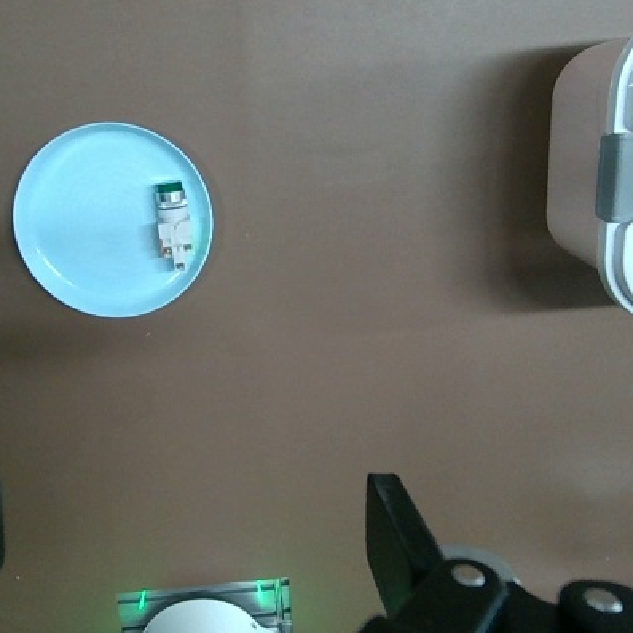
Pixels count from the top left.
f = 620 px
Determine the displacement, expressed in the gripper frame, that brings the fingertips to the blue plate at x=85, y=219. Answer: left 125 mm, then up 61 mm, then forward 427 mm
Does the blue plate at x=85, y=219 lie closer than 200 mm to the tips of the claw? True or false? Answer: false
